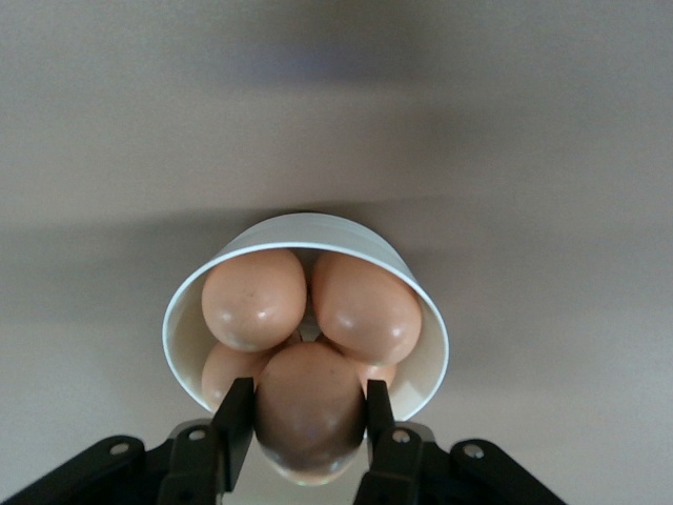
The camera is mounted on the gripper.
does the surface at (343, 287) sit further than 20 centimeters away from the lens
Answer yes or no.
No.

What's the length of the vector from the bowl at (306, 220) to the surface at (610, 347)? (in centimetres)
19 centimeters.

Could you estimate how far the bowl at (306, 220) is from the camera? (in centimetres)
17 centimeters.

